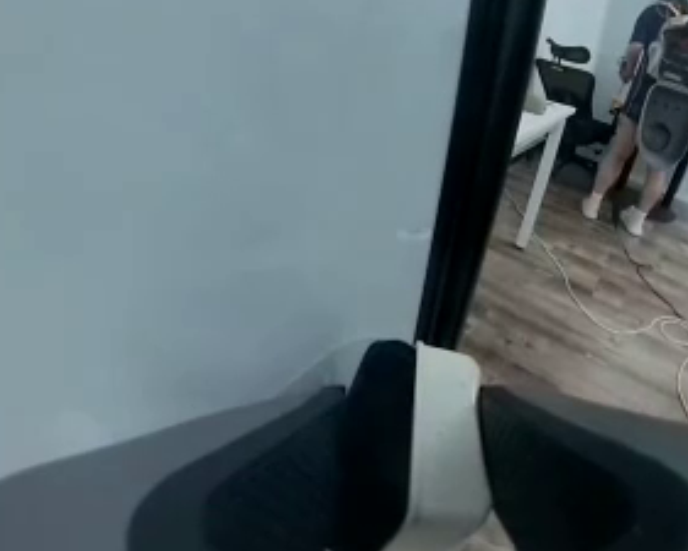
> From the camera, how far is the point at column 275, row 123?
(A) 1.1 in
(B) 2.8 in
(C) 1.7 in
B
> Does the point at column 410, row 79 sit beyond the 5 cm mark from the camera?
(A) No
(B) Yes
B
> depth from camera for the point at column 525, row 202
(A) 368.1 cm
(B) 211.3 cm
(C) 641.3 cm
B
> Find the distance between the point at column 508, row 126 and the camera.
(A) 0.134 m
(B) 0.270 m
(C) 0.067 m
A
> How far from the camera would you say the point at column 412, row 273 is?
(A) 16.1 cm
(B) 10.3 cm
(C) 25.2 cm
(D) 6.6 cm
A
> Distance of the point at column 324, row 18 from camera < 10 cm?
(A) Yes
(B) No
A
